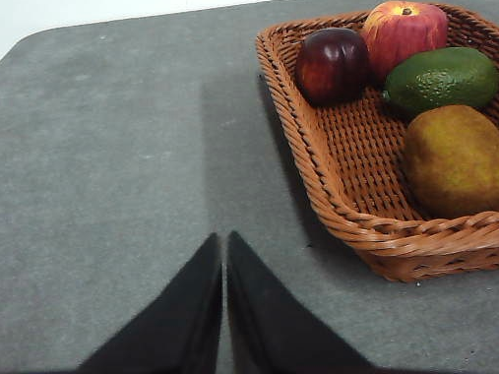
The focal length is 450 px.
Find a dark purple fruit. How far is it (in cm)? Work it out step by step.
Position in the image: (332, 61)
Edge pixels: (332, 28), (332, 103)
Apparent size = 103 − 28 = 75 px
Actual size ≈ 6.2 cm
Distance from the camera = focal length × actual size ÷ apparent size = 450 × 6.2 ÷ 75 = 37.2 cm
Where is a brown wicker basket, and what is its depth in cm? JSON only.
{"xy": [345, 147], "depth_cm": 33.4}
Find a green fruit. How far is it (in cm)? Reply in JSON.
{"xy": [446, 76], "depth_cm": 31.9}
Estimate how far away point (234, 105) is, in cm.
42.9
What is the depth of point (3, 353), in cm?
23.2
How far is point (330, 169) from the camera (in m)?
0.256
